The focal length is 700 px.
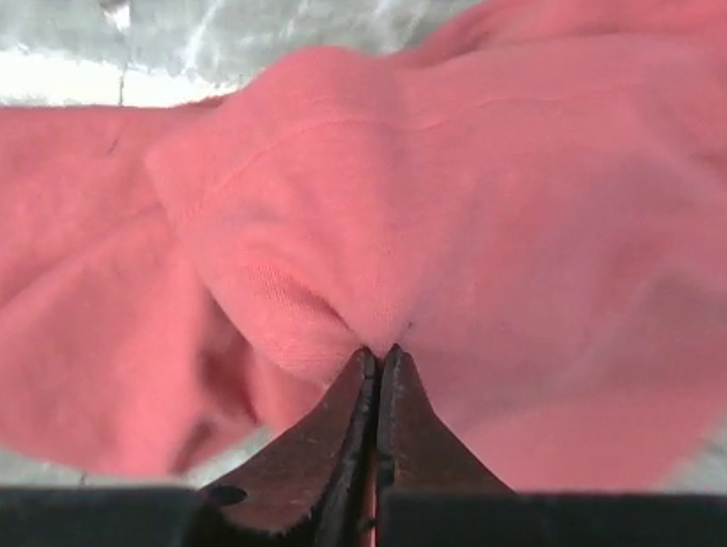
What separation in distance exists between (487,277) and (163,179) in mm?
104

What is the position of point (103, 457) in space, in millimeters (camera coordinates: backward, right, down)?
(-244, -89, 64)

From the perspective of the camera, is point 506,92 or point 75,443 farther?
point 75,443

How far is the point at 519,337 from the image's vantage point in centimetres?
18.8

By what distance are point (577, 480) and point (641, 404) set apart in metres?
0.035

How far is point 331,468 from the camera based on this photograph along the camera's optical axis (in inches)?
3.34

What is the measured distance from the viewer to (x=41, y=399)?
237 mm

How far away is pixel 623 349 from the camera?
219 mm

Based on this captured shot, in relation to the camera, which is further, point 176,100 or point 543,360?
point 176,100

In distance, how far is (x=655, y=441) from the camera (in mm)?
238

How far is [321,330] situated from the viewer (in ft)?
0.563

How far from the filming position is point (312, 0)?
0.779 feet

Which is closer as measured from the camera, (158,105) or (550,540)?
(550,540)

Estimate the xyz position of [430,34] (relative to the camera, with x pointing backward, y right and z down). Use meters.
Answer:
(-0.235, 0.023, -0.080)

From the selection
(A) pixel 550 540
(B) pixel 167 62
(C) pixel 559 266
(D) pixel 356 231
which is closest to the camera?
(A) pixel 550 540

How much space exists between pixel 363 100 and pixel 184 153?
0.059 meters

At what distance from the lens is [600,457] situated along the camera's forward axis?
0.238 metres

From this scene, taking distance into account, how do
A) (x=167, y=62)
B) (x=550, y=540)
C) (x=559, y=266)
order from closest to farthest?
(x=550, y=540), (x=559, y=266), (x=167, y=62)

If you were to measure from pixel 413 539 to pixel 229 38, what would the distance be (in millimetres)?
232

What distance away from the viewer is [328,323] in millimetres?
172

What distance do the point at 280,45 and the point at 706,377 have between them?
18.6 cm

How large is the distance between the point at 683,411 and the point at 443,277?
0.120 m

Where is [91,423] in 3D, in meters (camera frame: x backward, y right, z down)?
(-0.241, -0.092, 0.051)
